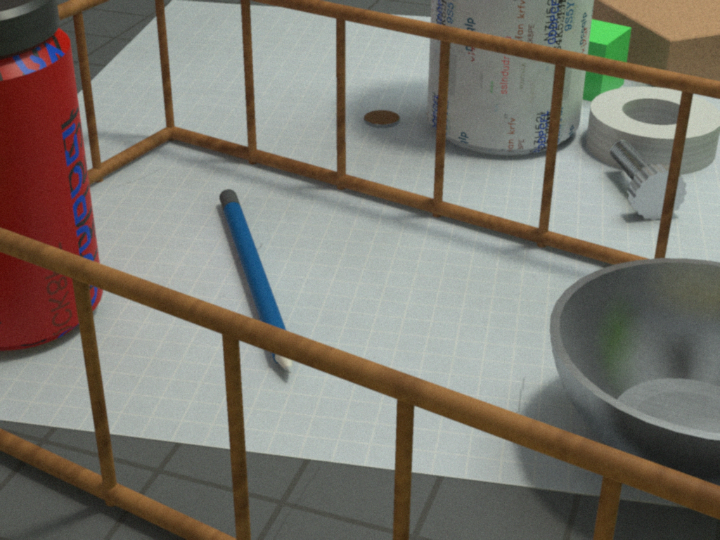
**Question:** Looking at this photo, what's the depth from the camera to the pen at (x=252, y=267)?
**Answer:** The camera is 44.6 centimeters from the pen at (x=252, y=267).

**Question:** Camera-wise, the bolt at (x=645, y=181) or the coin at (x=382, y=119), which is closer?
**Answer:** Looks like the bolt.

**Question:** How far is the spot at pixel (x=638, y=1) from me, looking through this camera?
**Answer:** Approximately 65.6 centimeters.

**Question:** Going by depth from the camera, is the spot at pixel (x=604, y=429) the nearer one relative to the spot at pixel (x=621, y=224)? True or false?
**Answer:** true

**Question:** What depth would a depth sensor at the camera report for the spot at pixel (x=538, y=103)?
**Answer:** Its depth is about 53.2 centimeters.

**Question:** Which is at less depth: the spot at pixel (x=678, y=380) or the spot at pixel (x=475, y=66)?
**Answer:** The spot at pixel (x=678, y=380) is the nearer one.

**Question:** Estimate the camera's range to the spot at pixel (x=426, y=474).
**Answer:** I'd say 35.6 centimeters.

